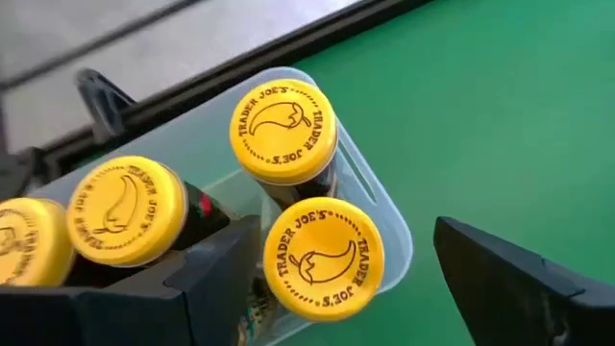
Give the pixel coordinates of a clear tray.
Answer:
(384, 223)

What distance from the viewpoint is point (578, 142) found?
23.4cm

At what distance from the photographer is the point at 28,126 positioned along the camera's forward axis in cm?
131.3

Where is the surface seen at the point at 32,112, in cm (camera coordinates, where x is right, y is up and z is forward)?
(-120.4, 27.4, 133.2)

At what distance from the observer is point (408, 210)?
0.232m

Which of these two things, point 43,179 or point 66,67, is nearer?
point 43,179

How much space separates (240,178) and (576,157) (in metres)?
0.258

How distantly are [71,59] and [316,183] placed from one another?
1.746 m

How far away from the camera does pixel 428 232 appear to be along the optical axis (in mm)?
96

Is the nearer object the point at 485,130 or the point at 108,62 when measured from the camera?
the point at 485,130

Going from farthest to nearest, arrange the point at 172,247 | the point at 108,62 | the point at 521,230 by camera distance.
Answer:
the point at 108,62 > the point at 521,230 > the point at 172,247

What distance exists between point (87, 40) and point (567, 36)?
5.839 feet

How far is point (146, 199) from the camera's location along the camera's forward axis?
133 millimetres

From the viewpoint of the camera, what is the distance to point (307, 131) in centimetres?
13.5

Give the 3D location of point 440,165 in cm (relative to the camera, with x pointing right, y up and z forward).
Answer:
(10.1, 0.8, 24.0)

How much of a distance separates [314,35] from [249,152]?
0.596ft

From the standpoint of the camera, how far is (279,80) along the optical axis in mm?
144

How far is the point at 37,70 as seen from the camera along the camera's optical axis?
4.605 ft
